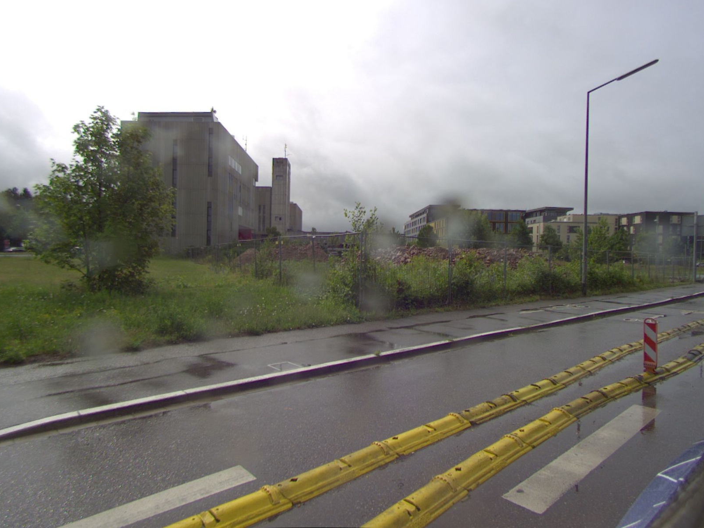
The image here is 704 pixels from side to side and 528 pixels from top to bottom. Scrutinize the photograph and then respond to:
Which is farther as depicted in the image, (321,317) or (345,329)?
(321,317)

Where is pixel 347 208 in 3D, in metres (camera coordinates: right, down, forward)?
(-0.12, -1.40, 11.38)

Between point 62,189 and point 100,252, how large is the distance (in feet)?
6.98

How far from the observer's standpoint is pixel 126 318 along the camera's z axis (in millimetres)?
7455

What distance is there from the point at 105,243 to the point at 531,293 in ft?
46.9

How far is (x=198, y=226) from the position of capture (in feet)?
247

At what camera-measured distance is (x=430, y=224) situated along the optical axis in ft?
247

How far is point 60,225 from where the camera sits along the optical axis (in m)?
12.8

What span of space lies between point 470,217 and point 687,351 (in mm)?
64102

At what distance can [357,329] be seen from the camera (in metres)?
8.62

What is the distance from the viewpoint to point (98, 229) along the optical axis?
12.4 m

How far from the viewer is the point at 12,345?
5516 millimetres

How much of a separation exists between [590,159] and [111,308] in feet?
61.7

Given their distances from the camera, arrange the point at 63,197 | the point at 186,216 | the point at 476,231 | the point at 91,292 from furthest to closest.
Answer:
the point at 186,216 → the point at 476,231 → the point at 91,292 → the point at 63,197

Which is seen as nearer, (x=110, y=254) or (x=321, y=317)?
(x=321, y=317)

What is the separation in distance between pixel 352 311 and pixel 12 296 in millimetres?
8568

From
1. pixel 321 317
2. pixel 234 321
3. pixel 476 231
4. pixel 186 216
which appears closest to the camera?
pixel 234 321

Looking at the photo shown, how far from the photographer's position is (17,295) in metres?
10.2

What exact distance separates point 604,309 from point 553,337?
596cm

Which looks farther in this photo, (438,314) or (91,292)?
(91,292)

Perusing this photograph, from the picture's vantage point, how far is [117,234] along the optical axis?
11.7 metres

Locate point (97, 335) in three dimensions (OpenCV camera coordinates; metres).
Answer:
(-3.91, 1.05, 6.45)

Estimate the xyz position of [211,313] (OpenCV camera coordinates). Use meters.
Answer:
(-2.82, 0.97, 8.58)
